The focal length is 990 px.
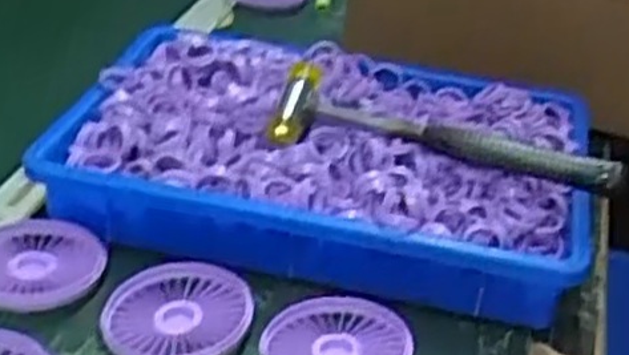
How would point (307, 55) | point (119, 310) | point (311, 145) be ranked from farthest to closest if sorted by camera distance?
point (307, 55), point (311, 145), point (119, 310)

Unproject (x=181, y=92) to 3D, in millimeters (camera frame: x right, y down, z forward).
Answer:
(-99, -63, 739)

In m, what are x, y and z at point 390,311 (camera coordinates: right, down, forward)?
(0.046, 0.082, 0.606)

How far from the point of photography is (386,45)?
101.6 centimetres

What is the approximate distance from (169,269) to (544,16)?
0.546 m

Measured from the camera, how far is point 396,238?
61.3 centimetres

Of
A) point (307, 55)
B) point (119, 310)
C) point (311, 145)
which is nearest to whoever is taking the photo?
point (119, 310)

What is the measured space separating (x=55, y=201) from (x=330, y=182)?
182 millimetres

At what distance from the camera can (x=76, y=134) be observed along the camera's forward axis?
0.694 m

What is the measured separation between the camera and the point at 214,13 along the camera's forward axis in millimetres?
1023

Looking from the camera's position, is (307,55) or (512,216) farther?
(307,55)

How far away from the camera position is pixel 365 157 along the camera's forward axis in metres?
0.669

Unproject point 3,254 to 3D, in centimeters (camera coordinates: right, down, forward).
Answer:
(-19.7, 4.9, 63.9)

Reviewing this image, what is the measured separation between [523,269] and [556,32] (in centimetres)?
49.7

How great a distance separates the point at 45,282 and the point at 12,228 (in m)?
0.068

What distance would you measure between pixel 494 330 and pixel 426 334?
1.74 inches

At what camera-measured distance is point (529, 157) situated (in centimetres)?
62.8

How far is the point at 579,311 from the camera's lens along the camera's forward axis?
65.8 cm

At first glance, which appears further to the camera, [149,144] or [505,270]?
[149,144]

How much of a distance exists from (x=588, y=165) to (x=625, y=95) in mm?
311

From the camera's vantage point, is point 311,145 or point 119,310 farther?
point 311,145

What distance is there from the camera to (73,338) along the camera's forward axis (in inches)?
23.61

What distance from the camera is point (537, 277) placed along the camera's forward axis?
59.9 cm
